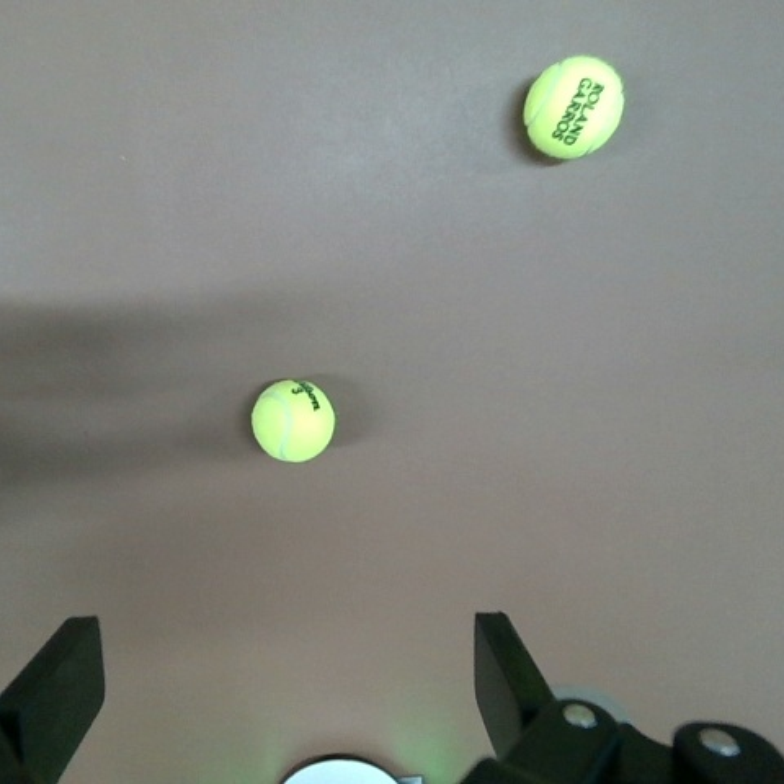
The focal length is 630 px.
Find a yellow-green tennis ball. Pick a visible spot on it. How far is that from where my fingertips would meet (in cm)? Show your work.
Where the fingertips would meet: pixel (288, 624), depth ≈ 16.4 cm
Yellow-green tennis ball: pixel (575, 102), depth ≈ 43.2 cm
Forward = object depth - fingertip depth = 43.2 - 16.4 = 26.8 cm
Right of the fingertips ≈ 18.0 cm
Down from the fingertips ≈ -26.1 cm
Total distance = √(forward² + right² + down²) = √(26.8² + 18.0² + (-26.1)²) = 41.5 cm
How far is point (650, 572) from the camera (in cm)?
61.5
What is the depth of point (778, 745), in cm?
68.0
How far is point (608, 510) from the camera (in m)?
0.595
